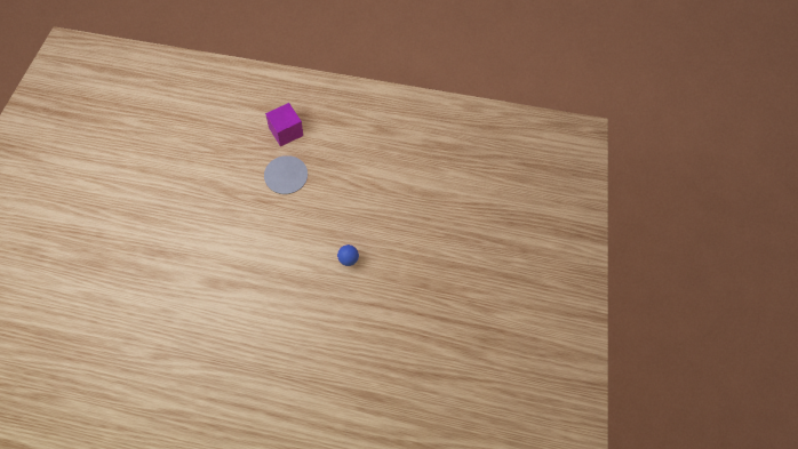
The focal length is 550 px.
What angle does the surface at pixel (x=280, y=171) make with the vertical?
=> 90°
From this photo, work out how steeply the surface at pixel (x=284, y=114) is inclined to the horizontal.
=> 0°
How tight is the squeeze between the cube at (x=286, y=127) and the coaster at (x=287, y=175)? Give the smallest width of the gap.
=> 25 millimeters
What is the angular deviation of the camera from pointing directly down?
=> 25°
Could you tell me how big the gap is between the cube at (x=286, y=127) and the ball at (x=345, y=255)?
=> 266 millimeters
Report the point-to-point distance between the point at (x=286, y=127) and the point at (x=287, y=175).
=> 96 millimeters
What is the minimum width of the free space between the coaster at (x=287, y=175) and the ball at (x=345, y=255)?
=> 157 millimeters
